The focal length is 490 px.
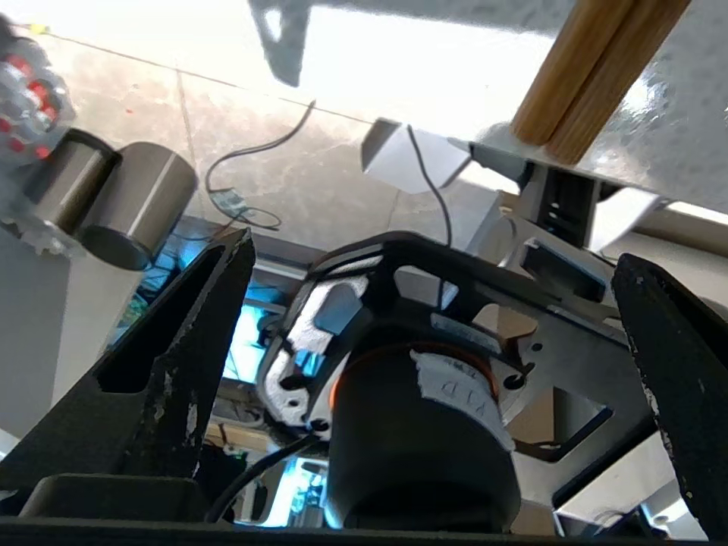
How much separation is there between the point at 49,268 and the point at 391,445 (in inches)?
47.70

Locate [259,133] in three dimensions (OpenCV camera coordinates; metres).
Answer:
(-0.228, -0.309, 1.110)

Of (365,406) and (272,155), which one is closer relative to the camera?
(365,406)

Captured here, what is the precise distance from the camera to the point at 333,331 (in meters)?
0.244

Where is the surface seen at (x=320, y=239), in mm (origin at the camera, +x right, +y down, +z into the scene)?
(-117, -93, 1374)

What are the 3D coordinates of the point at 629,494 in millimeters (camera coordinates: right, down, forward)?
(191, 160, 342)

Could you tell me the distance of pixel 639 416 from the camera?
29.8cm

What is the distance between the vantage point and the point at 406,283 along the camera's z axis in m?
0.235

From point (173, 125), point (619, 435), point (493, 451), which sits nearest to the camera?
point (493, 451)

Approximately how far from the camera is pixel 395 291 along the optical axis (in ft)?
0.765

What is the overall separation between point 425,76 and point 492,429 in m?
0.132

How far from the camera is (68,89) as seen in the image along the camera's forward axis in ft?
3.462

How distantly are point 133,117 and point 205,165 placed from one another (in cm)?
17.7

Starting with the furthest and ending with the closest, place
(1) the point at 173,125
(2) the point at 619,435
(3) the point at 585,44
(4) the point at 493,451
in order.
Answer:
(1) the point at 173,125 > (2) the point at 619,435 > (4) the point at 493,451 > (3) the point at 585,44

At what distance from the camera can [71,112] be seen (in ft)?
3.557

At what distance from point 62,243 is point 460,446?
1191mm

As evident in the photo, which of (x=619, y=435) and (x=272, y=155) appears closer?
(x=619, y=435)

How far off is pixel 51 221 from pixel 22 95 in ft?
0.861

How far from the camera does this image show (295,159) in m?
1.165

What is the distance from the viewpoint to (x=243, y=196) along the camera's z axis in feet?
4.163

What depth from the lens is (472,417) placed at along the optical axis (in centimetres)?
18.6

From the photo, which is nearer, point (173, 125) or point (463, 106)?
point (463, 106)

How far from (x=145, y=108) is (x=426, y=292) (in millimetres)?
1035
